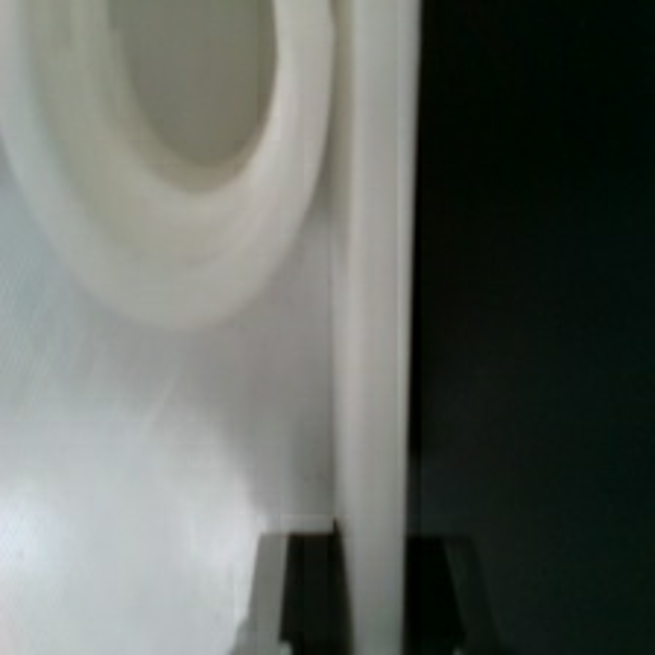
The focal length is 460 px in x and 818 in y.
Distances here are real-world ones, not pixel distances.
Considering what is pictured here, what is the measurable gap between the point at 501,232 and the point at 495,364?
0.053 feet

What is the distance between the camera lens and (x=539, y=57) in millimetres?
86

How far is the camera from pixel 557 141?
3.54 inches

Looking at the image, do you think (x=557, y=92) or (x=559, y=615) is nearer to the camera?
(x=557, y=92)

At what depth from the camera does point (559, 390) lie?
10.1 cm

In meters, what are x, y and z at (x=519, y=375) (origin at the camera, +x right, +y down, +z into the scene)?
(0.040, 0.006, 0.099)

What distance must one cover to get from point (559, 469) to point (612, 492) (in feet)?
0.048

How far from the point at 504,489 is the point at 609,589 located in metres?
0.035

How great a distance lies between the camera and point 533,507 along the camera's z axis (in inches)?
4.17

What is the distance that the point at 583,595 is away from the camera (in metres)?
0.113

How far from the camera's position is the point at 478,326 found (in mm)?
96

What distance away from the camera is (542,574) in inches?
4.33

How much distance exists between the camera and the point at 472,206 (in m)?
0.091

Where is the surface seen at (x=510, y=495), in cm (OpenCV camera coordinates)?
(4.0, 2.2, 10.4)

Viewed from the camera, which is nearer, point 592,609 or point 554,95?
point 554,95

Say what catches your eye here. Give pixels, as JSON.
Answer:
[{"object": "round socket", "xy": [206, 118]}]

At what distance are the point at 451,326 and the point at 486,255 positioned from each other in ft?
0.034
